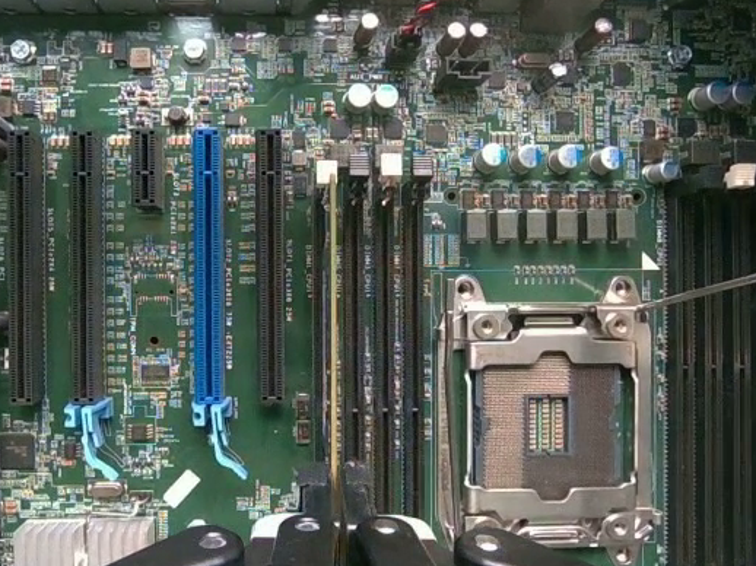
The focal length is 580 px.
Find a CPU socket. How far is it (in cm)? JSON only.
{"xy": [548, 381], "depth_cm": 19.9}
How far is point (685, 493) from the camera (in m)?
0.202
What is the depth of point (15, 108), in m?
0.197
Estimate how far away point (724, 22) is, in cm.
20.5
